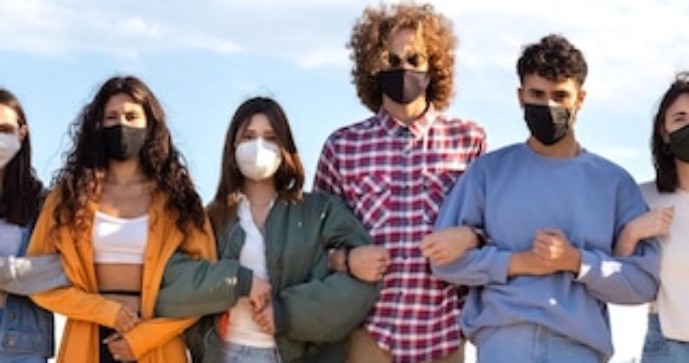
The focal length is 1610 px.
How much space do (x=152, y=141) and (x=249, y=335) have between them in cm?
91

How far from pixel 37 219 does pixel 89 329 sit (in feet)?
1.76

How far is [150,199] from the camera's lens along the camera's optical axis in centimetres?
663

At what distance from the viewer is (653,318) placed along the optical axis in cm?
662

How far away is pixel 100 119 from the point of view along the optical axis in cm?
663

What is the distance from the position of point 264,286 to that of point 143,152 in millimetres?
782

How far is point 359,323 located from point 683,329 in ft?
4.19

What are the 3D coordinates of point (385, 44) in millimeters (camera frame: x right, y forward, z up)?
(175, 6903, 586)

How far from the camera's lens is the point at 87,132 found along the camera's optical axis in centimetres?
667

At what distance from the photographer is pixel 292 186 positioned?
6.61 metres

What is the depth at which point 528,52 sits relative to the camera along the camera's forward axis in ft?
21.9

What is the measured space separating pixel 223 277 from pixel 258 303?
173mm

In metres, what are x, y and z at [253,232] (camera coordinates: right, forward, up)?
(-0.37, 6.65, -0.21)

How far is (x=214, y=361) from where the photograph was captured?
6.43m

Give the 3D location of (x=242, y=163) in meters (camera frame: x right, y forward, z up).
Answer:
(-0.41, 6.52, 0.07)

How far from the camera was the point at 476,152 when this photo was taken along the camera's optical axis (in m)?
6.90

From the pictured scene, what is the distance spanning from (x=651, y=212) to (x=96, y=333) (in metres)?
2.26

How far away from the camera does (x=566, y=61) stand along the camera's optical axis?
6.57 m
